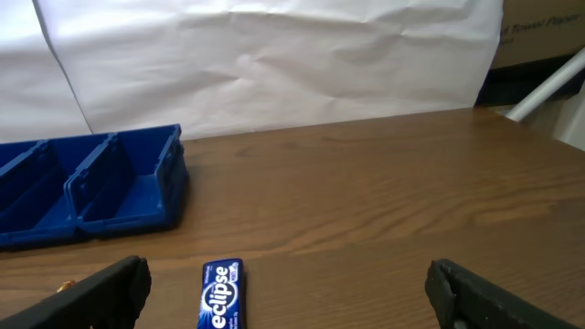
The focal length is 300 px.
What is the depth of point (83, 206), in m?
0.345
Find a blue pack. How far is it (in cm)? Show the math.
Pixel: (222, 314)
Endpoints: (201, 293), (244, 293)
Size in pixels = 244 - 201 = 43 px
Physical size ≈ 3.8 cm
Distance = focal length × physical size / size in pixels = 300 × 3.8 / 43 = 26.5 cm
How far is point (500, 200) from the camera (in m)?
0.383
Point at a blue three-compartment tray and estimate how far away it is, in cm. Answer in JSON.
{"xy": [90, 185], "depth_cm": 35.7}
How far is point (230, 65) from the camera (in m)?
0.542
